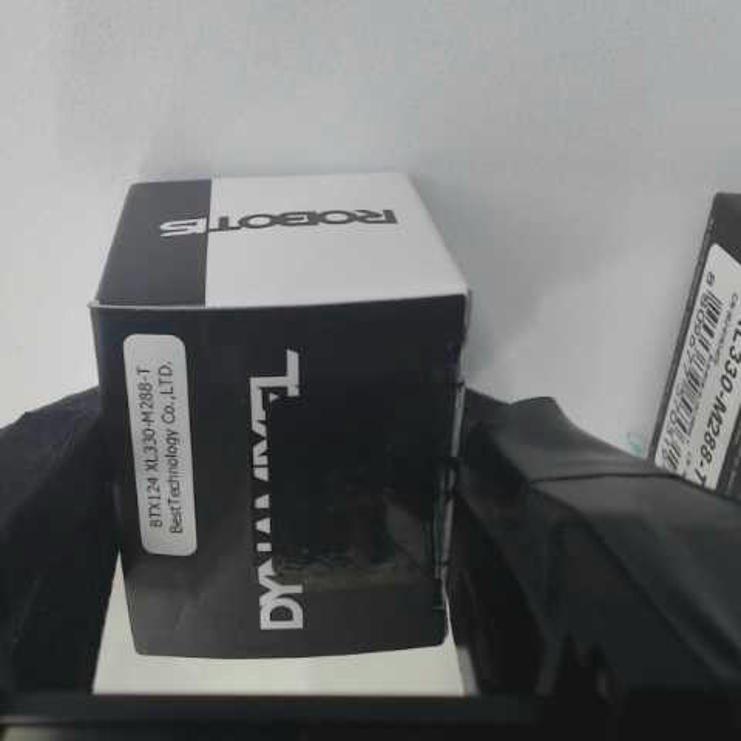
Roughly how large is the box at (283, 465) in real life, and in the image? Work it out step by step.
Physical size ≈ 7.4 cm
Opposite edges: (276, 178), (288, 655)
Size in the image = sqrt((288 - 276)^2 + (655 - 178)^2) = 477 px
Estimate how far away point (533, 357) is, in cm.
18.4
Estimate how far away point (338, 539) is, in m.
0.137
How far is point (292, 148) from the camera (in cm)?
16.9
